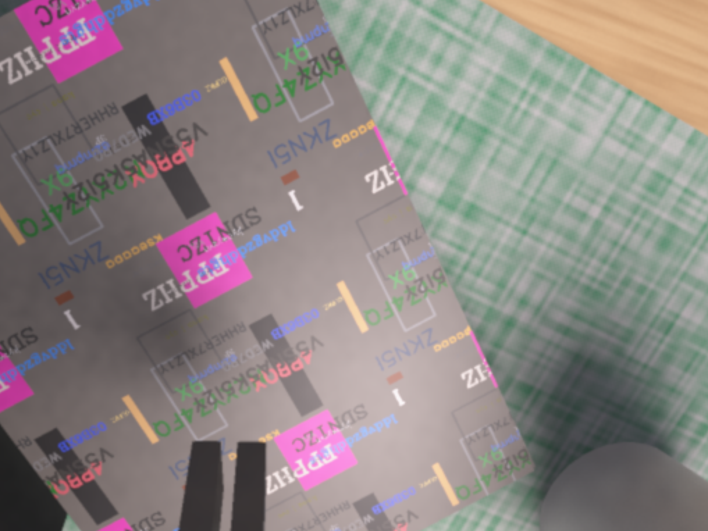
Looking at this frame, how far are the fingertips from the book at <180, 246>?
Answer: 5.2 cm
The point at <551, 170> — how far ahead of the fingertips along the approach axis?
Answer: 8.1 cm
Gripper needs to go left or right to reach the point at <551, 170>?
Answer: right
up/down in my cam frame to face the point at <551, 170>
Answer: up
